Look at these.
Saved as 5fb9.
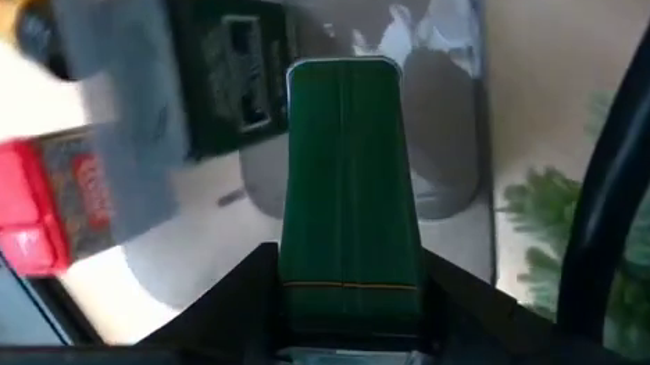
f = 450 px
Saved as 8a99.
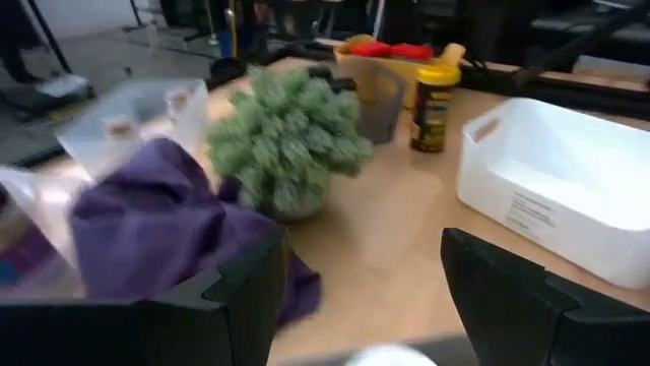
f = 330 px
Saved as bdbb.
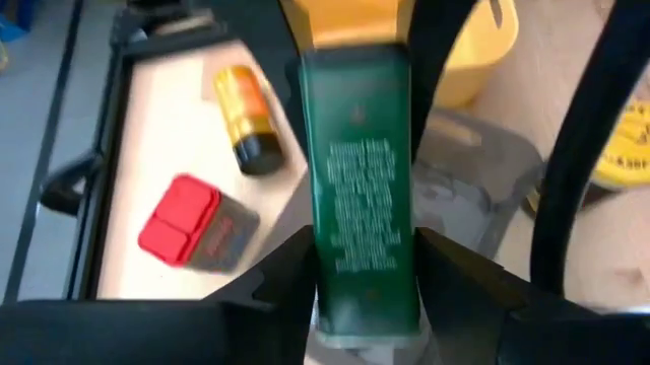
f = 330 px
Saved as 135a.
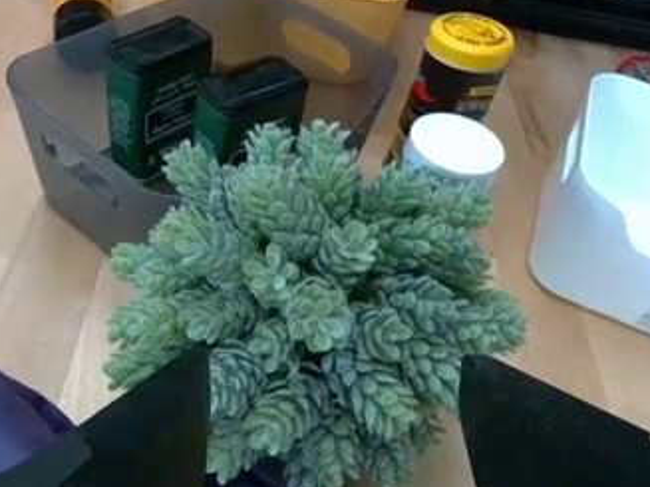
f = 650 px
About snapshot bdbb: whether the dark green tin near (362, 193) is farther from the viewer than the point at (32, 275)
no
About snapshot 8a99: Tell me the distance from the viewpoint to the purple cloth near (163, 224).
23.0cm
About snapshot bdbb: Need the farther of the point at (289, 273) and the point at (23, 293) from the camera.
the point at (23, 293)
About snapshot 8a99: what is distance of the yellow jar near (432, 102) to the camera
41.4cm
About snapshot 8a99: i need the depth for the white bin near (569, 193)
36.6cm
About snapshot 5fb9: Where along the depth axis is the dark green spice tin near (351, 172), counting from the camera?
9.7cm
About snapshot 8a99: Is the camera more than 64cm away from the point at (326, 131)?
no
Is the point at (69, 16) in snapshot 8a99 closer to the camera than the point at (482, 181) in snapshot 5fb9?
no
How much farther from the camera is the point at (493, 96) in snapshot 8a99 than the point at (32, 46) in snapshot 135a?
15.1cm
